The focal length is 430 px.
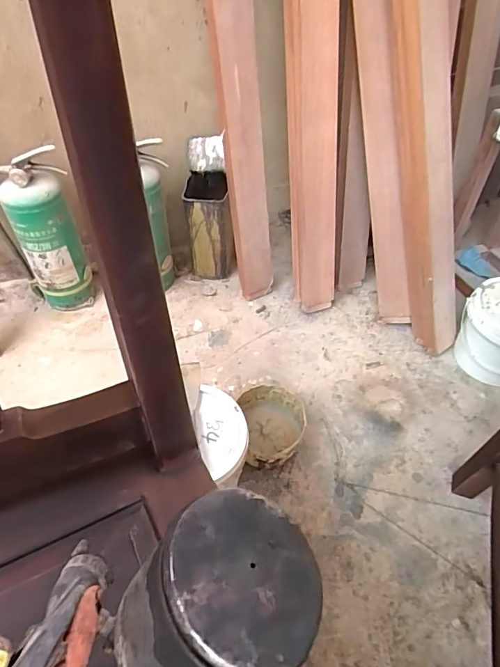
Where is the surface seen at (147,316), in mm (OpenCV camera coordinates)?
(-73, -12, 309)

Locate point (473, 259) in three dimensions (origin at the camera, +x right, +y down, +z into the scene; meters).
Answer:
(0.629, -0.209, 1.223)

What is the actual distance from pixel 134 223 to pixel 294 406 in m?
0.70

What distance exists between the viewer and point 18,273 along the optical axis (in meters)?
1.19

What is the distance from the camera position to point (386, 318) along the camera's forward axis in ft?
3.62

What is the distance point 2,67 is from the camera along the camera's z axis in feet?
2.79

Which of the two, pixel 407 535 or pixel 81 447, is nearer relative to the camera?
pixel 81 447

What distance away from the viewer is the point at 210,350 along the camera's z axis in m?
1.07

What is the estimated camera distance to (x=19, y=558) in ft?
1.17

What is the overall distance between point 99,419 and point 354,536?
625mm

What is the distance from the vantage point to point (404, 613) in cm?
72.1

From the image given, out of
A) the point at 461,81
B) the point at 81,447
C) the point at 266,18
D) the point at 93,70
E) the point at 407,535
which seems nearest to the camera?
the point at 93,70

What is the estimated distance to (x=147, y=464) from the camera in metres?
0.41

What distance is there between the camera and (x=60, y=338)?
108.1 centimetres

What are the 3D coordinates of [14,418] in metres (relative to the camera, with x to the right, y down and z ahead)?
(-0.187, 0.067, 0.345)

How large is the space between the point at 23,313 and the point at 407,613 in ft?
3.57

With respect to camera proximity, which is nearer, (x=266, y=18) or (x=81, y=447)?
(x=81, y=447)

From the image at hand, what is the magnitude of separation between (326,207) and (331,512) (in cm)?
62.7

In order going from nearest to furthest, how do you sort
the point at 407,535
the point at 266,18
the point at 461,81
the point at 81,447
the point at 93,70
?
1. the point at 93,70
2. the point at 81,447
3. the point at 407,535
4. the point at 266,18
5. the point at 461,81

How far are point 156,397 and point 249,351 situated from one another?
0.71 m

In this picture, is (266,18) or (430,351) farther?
(430,351)

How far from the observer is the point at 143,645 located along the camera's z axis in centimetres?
18.6

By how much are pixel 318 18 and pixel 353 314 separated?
2.106ft
